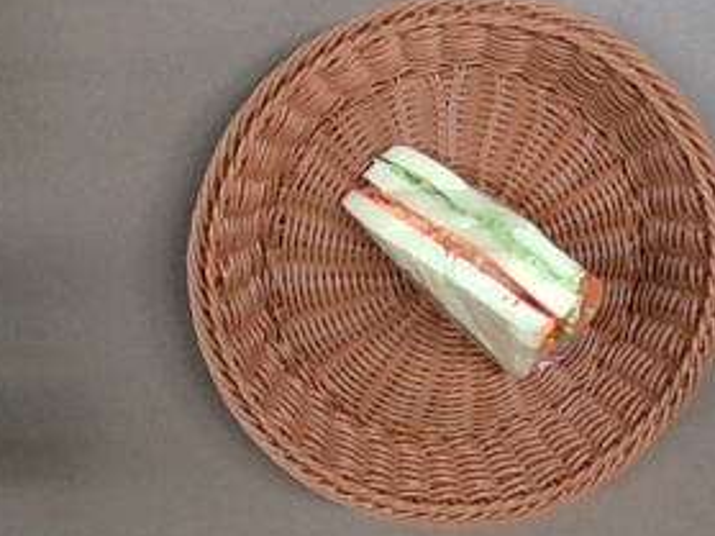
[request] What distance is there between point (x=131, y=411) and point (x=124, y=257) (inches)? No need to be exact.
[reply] around 4 inches
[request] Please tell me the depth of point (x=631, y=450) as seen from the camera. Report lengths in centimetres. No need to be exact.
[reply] around 56 centimetres
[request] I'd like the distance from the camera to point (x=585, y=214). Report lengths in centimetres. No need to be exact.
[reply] around 58 centimetres
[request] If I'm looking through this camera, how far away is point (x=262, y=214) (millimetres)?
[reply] around 563 millimetres
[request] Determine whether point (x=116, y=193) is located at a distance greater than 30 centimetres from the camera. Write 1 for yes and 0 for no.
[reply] 1
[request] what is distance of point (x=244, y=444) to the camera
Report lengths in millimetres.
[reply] around 614 millimetres
